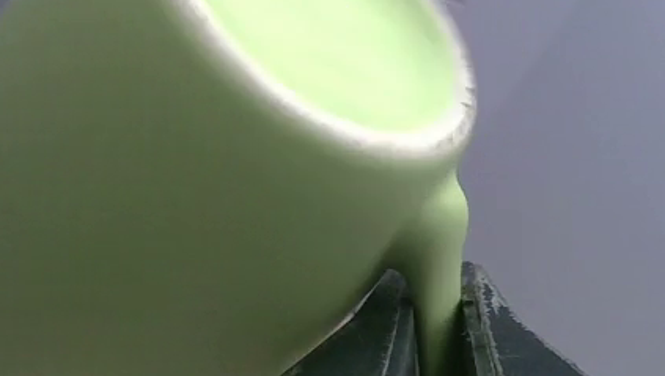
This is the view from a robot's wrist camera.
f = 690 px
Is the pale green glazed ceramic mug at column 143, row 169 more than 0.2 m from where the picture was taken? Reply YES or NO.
NO
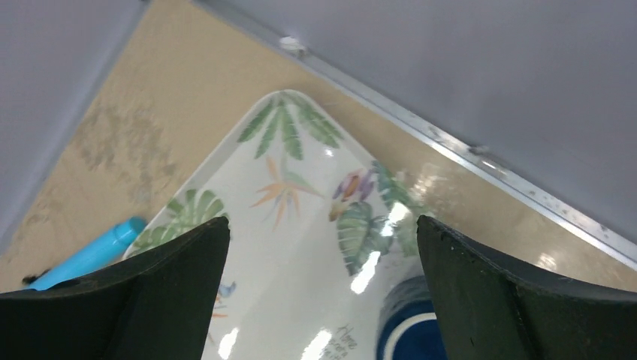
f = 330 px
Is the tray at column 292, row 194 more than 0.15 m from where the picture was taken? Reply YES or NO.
YES
